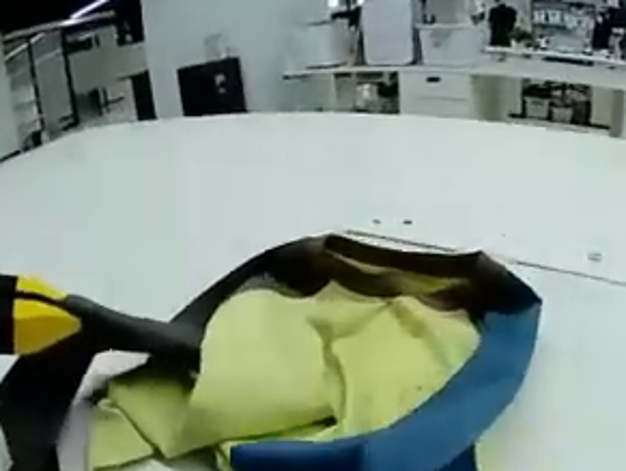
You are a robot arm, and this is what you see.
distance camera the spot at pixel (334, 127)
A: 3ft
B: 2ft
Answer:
A
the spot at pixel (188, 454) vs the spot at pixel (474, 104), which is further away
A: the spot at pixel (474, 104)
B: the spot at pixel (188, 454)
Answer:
A
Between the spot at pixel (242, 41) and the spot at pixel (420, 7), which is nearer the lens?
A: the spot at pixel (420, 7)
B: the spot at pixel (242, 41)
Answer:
A
